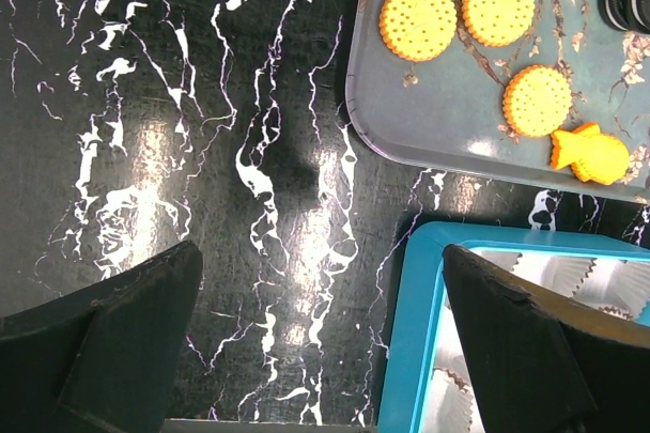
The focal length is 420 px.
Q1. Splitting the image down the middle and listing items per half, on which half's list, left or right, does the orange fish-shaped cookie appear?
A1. right

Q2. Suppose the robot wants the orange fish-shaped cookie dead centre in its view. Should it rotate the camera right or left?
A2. right

